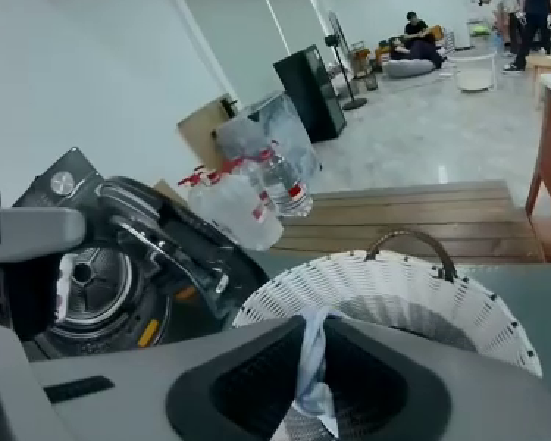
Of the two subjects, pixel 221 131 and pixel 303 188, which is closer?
pixel 303 188

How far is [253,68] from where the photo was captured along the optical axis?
2332mm

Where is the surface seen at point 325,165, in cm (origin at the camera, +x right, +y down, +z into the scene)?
(47.3, -53.2, 206.4)

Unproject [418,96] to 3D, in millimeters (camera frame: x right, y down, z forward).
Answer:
(1836, -1652, 2301)

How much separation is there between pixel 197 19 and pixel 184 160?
1486 mm

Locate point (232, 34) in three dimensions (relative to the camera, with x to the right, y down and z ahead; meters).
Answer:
(-0.554, -2.042, 2.044)

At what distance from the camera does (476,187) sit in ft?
2.934

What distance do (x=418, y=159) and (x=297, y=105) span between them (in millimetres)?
1507

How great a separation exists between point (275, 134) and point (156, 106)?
88.7cm

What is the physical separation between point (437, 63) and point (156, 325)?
483.8 centimetres

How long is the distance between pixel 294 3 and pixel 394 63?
2068 millimetres

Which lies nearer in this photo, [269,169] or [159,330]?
[159,330]

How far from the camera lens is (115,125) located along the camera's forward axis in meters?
1.230

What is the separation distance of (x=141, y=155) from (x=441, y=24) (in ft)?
18.653

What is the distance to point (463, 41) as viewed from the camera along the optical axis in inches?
109.42

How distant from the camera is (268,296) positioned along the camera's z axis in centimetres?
40.9

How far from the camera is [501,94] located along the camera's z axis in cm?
145.0

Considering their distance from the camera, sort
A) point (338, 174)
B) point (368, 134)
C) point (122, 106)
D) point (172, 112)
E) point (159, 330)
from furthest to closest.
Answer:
1. point (368, 134)
2. point (338, 174)
3. point (172, 112)
4. point (122, 106)
5. point (159, 330)

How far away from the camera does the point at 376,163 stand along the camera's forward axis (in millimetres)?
1681

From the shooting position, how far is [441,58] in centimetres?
264.7

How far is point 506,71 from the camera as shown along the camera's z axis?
174.3 cm

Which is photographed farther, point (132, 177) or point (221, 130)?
point (221, 130)

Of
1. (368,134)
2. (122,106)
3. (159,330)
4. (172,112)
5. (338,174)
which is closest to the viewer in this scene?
(159,330)
